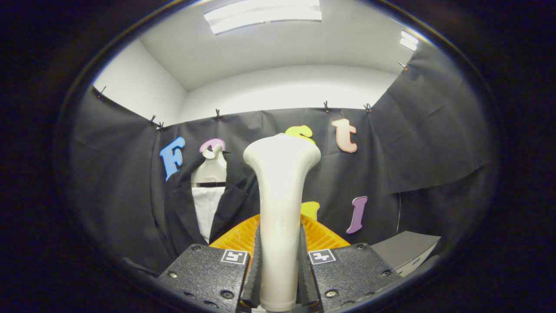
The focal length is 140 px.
(1) From the camera, how far is the pale mannequin bust at pixel <210, 169>?
Solution: 39.6cm
(2) i need the depth for the garment steamer at pixel <280, 208>
Solution: 11.5cm
(3) From where this photo was taken, how far away is the dark jacket at pixel <180, 217>?
Solution: 29.0cm
(4) If you measured straight from the dark jacket at pixel <180, 217> to the pale mannequin bust at pixel <210, 169> with a ruler, what would you get?
Solution: 20.1cm
(5) which of the surface at <332, 199> and the surface at <266, 54> does the camera see from farther away
Solution: The surface at <266, 54>
(6) Which one is closer to the lens, the surface at <216, 150> or the surface at <271, 66>, in this image?
Solution: The surface at <216, 150>
(7) In terms of distance from the camera, does the surface at <251, 237> exceed the surface at <231, 85>?
Solution: No
